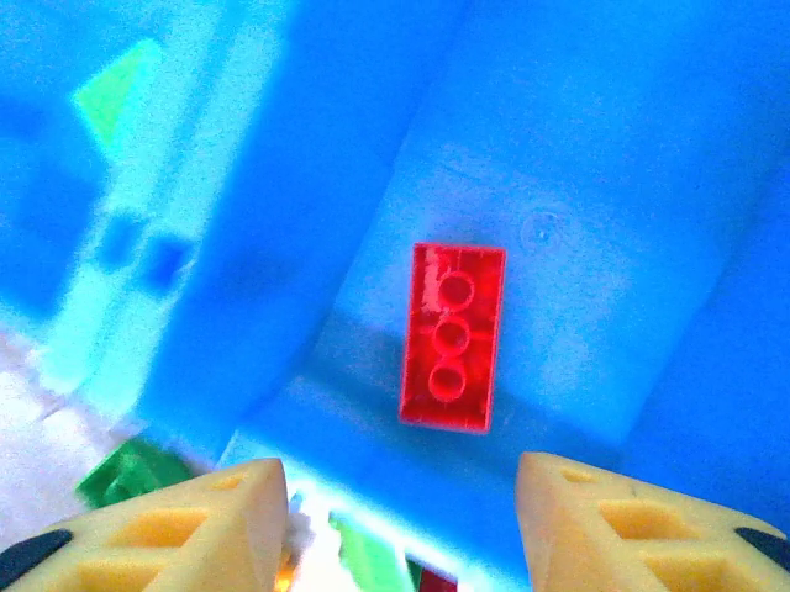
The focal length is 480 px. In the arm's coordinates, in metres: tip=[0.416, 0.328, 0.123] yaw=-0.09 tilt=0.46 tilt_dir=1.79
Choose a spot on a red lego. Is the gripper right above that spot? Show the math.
Red lego: pixel (457, 280)
Where the gripper would land: (433, 394)
Offset right in the picture ~ 0.009 m
Offset up in the picture ~ 0.040 m
Picture right, in the arm's axes = (cos(yaw), sin(yaw)) = (cos(-0.09), sin(-0.09)) = (0.996, -0.090)
Picture up, in the arm's axes = (-sin(yaw), cos(yaw)) = (0.090, 0.996)
Move = offset right * picture right + offset up * picture up = 0.009 * (0.996, -0.090) + 0.040 * (0.090, 0.996) = (0.013, 0.039) m
New position = tip + move = (0.416, 0.328) + (0.013, 0.039) = (0.429, 0.367) m
Distance to move = sqrt(0.013**2 + 0.039**2) = 0.041 m
Lined up (within 0.02 m)? 0.041 >= 0.02, so no
